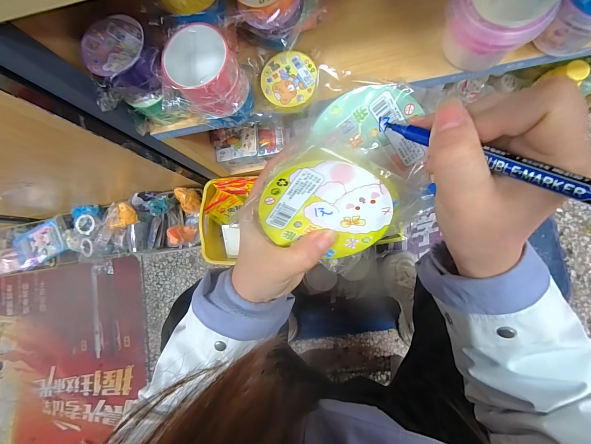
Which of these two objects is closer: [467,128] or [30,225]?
[467,128]

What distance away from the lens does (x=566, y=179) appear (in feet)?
0.384

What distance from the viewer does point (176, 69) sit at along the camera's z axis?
358 millimetres

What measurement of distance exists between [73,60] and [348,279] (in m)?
0.670

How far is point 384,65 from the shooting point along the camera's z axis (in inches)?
16.64

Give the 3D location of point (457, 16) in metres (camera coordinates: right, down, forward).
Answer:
(0.194, -0.246, 0.338)

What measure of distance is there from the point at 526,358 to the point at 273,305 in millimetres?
199

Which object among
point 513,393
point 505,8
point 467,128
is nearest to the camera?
point 467,128

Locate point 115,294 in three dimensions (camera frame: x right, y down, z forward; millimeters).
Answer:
(-568, 229, 892)

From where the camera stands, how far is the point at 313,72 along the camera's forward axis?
1.358ft

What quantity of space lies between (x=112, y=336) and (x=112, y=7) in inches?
34.88

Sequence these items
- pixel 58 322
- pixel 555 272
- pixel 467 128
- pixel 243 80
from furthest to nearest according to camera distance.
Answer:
pixel 58 322
pixel 555 272
pixel 243 80
pixel 467 128

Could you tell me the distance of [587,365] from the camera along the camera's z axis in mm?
209

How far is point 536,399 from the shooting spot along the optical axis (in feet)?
0.715

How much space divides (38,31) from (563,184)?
0.494 meters

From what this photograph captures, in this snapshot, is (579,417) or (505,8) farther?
(505,8)

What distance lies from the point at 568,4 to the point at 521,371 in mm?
419

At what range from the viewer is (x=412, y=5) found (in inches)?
16.48

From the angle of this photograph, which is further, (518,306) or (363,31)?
(363,31)

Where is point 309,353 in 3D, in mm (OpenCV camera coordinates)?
(40, 368, 791)

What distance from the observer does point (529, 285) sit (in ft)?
0.607

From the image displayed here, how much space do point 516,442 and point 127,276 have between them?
95.9 centimetres

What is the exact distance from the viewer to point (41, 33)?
32.2 centimetres
